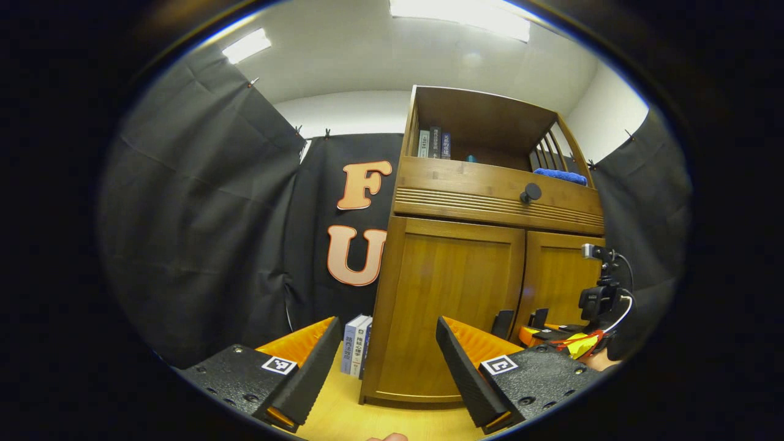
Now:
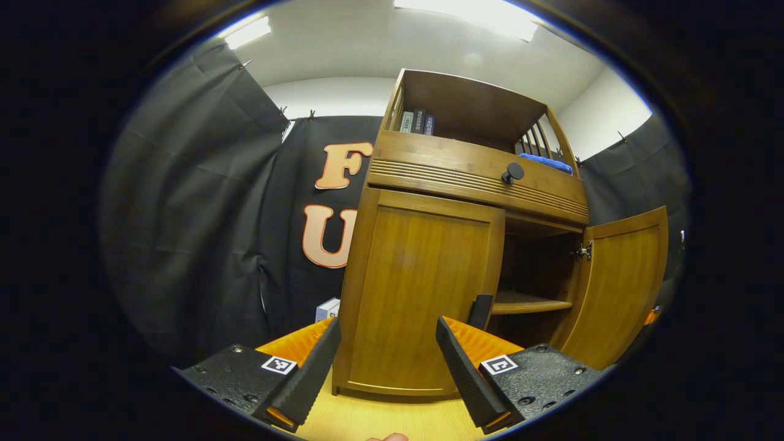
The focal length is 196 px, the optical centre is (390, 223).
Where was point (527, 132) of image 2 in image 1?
[540, 141]
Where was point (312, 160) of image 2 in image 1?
[332, 180]
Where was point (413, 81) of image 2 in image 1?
[426, 98]
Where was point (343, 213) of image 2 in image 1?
[366, 233]
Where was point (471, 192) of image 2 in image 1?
[492, 215]
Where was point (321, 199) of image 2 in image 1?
[343, 219]
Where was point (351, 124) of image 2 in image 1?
[368, 142]
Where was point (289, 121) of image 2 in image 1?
[305, 140]
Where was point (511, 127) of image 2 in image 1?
[525, 138]
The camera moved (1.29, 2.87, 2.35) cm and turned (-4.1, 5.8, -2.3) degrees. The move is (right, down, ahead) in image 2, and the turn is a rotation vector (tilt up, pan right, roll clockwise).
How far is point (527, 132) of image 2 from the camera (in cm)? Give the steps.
Match in image 1: (540, 141)
Lens distortion: too large to triangulate
Depth by eye ≈ 64.0 cm
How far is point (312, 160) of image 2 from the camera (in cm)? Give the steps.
Match in image 1: (332, 180)
Lens distortion: too large to triangulate
Depth by eye ≈ 97.8 cm
